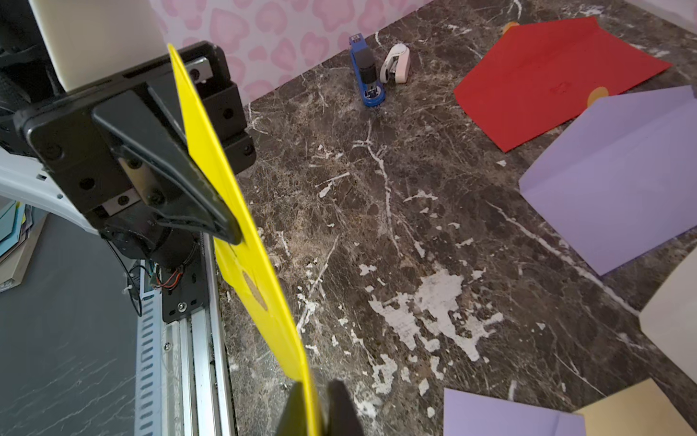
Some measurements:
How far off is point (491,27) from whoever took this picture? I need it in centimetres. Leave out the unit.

56.1

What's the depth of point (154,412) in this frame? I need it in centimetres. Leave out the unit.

37.7

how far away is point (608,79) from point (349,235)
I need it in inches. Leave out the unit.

15.1

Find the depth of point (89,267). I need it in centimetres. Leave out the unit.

51.6

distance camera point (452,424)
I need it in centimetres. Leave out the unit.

31.2

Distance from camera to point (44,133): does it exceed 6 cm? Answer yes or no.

Yes.

